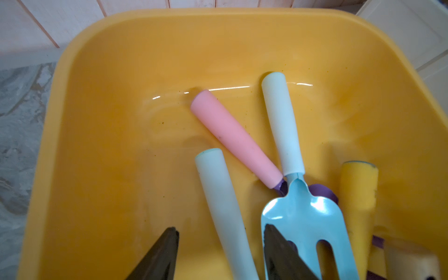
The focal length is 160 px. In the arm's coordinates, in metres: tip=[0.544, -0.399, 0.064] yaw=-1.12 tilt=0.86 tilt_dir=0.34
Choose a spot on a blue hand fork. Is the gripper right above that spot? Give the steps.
Blue hand fork: pixel (307, 218)
Spot straight below the gripper: (217, 228)
Offset right in the image ≈ 0.067 m
Offset up in the image ≈ 0.006 m
Image right, in the arm's axes = (cos(yaw), sin(yaw)) = (cos(-1.12), sin(-1.12)) = (0.436, -0.900)
Image up, in the arm's axes = (-sin(yaw), cos(yaw)) = (0.900, 0.436)
Move = offset right × image right + offset up × image up = 0.067 × (0.436, -0.900) + 0.006 × (0.900, 0.436) = (0.035, -0.058) m
Goal = tip + move = (0.544, -0.399) + (0.035, -0.058) = (0.579, -0.457) m
Distance to move = √(0.035² + (-0.058)²) = 0.068 m
Lined up (within 0.02 m)? 0.068 ≥ 0.02, so no
